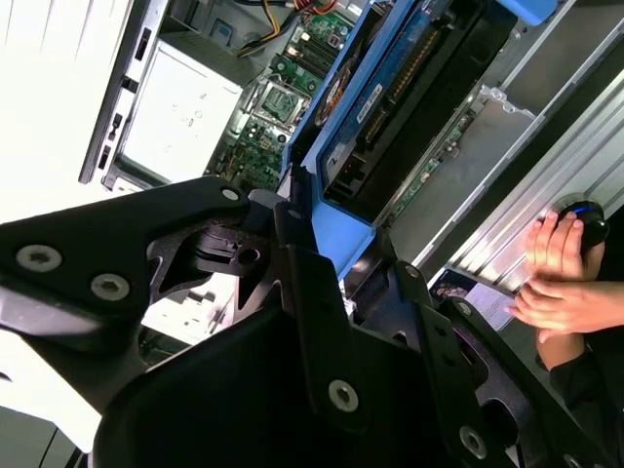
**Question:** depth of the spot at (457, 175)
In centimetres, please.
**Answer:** 44.3 cm

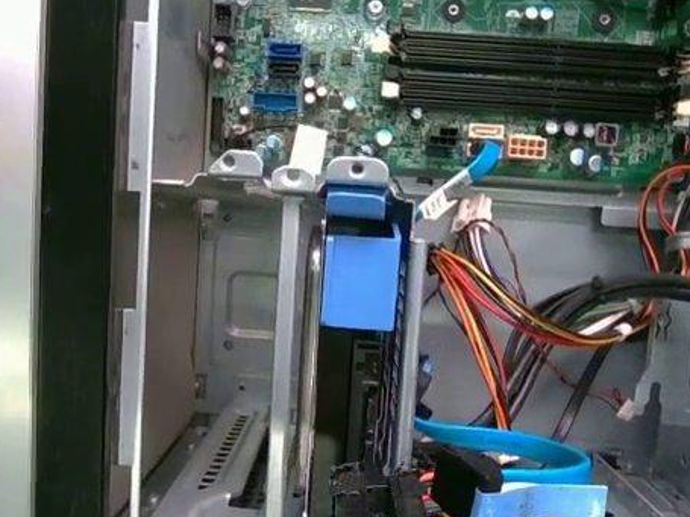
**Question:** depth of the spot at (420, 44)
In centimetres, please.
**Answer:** 30.4 cm

